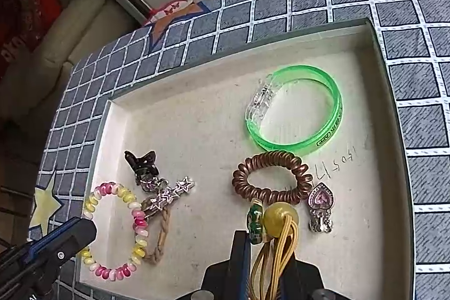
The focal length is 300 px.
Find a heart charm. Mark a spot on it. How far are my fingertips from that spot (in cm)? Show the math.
Where the fingertips would meet: pixel (261, 247), depth ≈ 12.9 cm
Heart charm: pixel (321, 206), depth ≈ 19.2 cm
Forward = object depth - fingertip depth = 19.2 - 12.9 = 6.3 cm
Right of the fingertips ≈ 4.0 cm
Down from the fingertips ≈ -1.0 cm
Distance = sqrt(forward^2 + right^2 + down^2) = sqrt(6.3^2 + 4.0^2 + (-1.0)^2) = 7.5 cm
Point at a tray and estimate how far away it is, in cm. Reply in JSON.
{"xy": [387, 137], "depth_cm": 19.2}
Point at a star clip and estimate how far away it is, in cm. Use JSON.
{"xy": [171, 194], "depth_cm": 25.0}
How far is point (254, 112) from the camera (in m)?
0.231
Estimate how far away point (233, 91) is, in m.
0.267
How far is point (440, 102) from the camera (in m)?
0.184
